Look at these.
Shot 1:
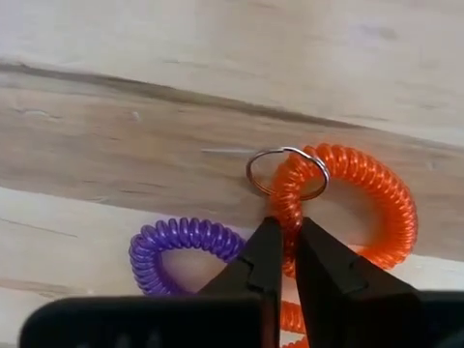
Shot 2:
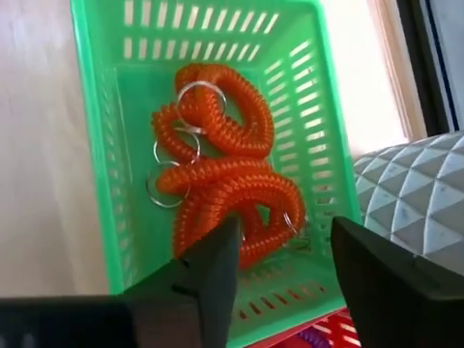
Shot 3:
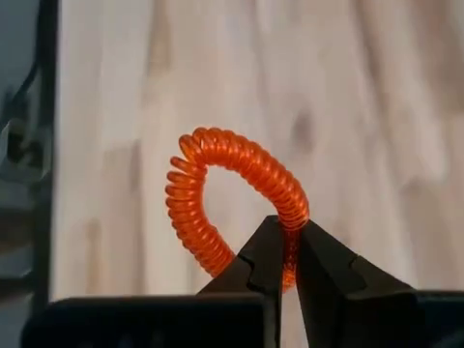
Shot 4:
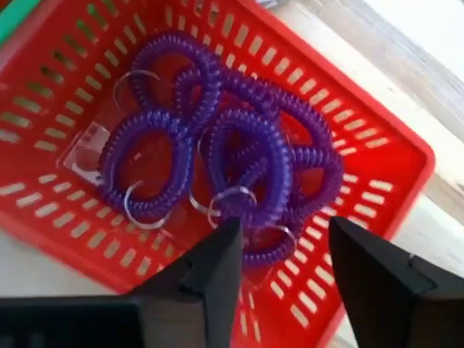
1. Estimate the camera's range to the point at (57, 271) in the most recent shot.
18.0 cm
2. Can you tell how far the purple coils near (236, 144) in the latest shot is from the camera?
15.7 cm
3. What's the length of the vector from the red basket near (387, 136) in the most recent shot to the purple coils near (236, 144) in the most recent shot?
7.1 cm
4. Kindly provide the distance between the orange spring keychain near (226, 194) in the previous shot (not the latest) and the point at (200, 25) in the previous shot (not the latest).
17.8 cm
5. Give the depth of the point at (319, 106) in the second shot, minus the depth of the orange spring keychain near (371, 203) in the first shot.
5.1 cm
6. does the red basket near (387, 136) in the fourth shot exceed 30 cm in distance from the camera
no
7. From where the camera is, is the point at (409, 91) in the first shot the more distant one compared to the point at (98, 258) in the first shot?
no
